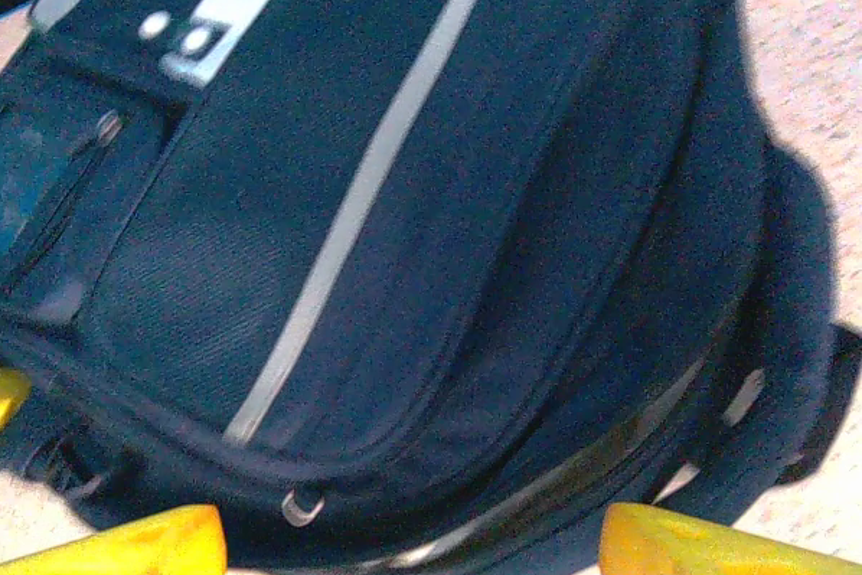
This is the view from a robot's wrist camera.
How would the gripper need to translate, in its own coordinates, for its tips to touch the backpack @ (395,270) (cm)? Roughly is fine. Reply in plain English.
0 centimetres left, 0 centimetres up and 12 centimetres forward in the hand's frame.
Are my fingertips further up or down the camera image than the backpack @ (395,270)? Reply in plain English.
In the camera image, the fingertips appear further down.
